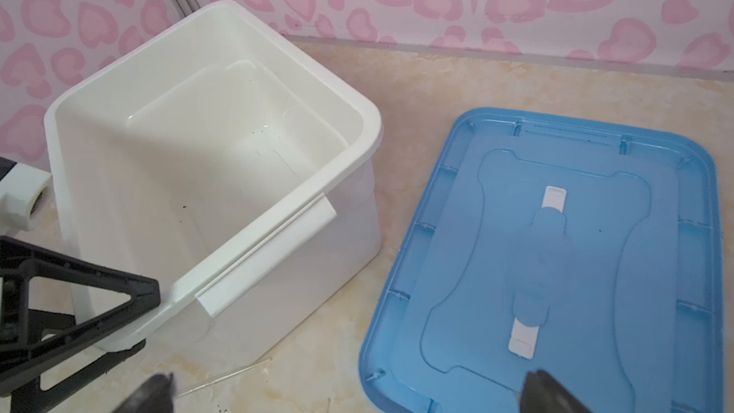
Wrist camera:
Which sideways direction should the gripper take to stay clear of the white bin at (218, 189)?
Right
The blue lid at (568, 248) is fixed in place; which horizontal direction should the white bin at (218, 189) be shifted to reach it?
Right
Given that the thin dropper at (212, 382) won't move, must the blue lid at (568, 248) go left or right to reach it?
Left
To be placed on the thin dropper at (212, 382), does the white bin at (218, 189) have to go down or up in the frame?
Down
